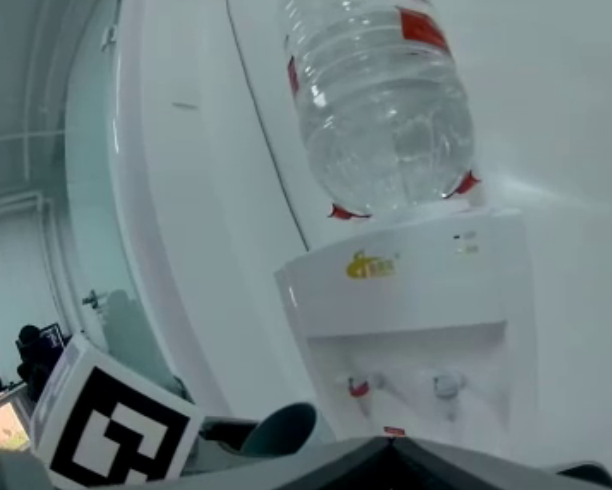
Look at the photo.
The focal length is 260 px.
- the dispenser at x=400, y=316 depth (from camera): 9.4 inches
- the cup at x=275, y=432 camera range: 8.4 inches
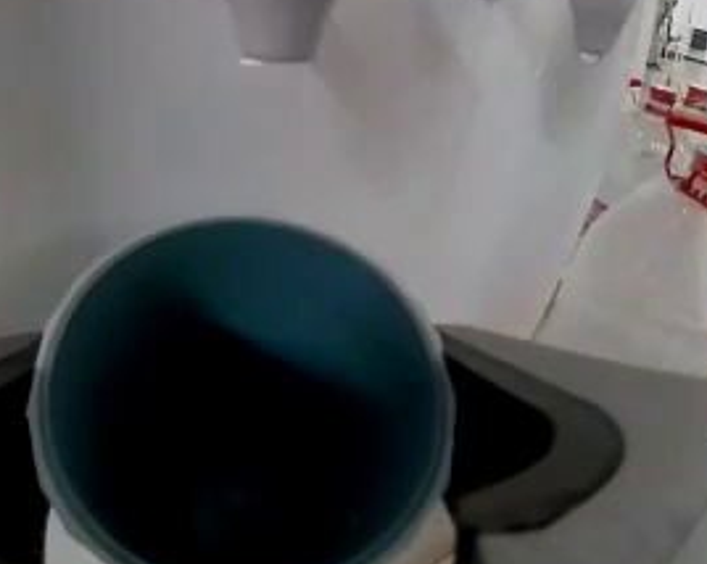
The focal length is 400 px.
- the spot at pixel x=410, y=109 depth (from camera): 5.2 inches
- the spot at pixel x=98, y=135 camera range: 2.9 inches
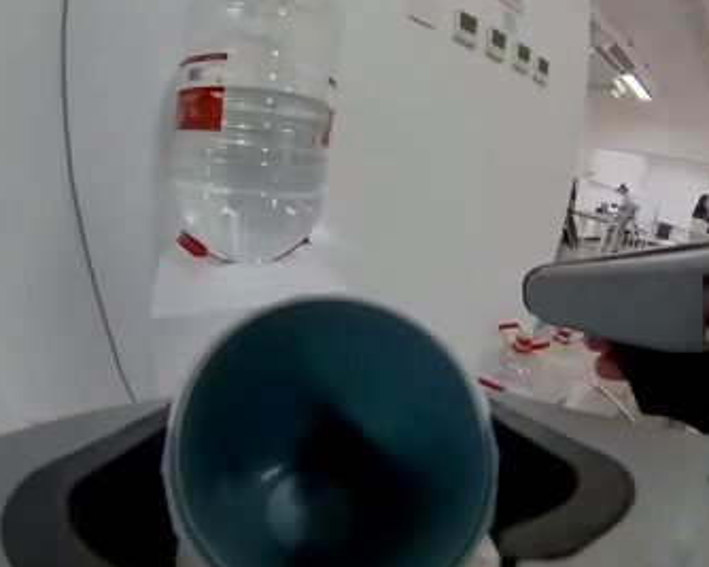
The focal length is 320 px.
- the dark teal cup at x=325, y=457 depth (from camera): 4.8 inches
- the spot at pixel x=487, y=478 camera range: 2.8 inches
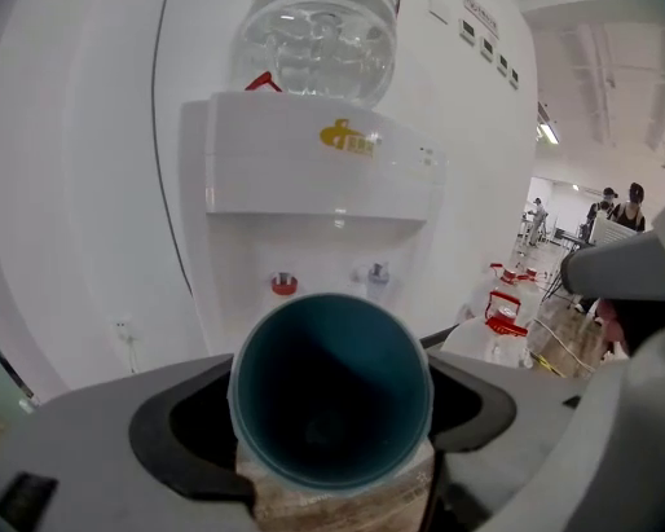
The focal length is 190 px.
- the spot at pixel x=272, y=189 depth (from camera): 6.1 inches
- the spot at pixel x=405, y=337 camera range: 3.2 inches
